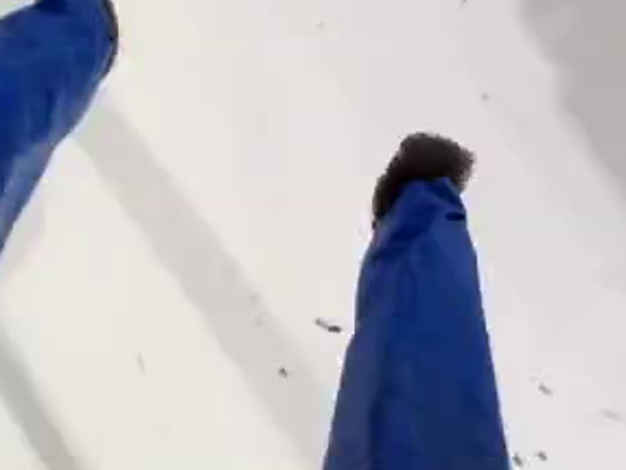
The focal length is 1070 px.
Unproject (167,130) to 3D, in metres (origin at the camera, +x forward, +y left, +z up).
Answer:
(0.364, 0.049, 0.035)

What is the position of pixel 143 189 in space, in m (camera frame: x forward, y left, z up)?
(0.382, 0.059, 0.016)

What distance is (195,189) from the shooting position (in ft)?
1.194

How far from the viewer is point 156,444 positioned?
0.422 metres

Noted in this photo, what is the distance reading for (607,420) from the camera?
263 millimetres

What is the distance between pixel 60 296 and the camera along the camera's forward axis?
43.7 centimetres

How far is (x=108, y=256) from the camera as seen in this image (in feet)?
1.338

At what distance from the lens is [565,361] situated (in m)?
0.269

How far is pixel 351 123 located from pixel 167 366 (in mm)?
140

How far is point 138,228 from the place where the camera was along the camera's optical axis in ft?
1.283

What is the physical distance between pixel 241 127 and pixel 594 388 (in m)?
0.140

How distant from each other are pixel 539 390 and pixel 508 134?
0.067m

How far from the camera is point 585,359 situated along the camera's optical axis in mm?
264

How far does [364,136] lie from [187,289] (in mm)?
108

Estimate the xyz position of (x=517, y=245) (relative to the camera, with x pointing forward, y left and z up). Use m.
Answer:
(0.273, -0.053, -0.003)

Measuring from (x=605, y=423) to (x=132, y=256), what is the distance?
19.7cm

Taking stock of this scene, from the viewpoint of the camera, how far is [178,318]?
39.0cm
